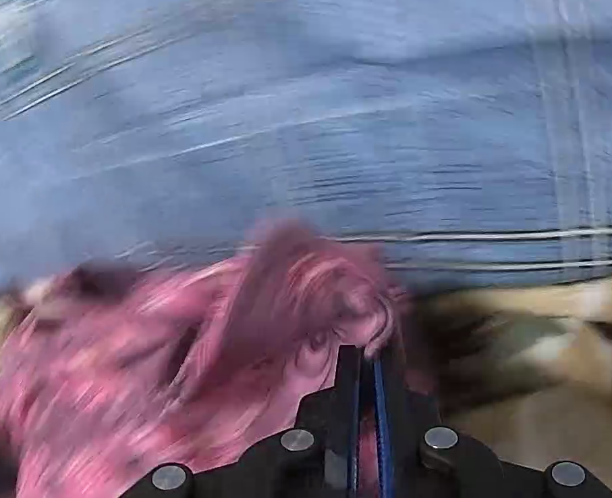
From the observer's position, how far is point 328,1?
17.7 centimetres

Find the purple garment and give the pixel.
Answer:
(304,286)

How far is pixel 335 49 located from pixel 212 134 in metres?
0.093

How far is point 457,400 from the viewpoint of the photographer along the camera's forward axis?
0.584 feet

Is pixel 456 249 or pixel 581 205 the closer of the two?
pixel 581 205

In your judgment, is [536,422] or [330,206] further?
[330,206]

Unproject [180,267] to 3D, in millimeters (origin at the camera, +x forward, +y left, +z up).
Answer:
(314, 98, -15)

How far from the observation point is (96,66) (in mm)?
256

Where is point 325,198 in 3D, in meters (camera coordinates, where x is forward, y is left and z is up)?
(0.226, -0.011, 0.028)

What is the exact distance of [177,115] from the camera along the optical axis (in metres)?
0.247

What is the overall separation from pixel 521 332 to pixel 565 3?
15.3 centimetres

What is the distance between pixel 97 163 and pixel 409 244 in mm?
250

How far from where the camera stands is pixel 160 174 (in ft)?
0.909

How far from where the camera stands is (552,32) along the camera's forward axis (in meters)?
0.135

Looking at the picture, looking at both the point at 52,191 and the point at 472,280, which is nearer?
the point at 472,280

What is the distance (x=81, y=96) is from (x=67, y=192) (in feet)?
0.325

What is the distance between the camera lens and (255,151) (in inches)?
9.22

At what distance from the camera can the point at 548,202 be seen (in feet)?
0.546
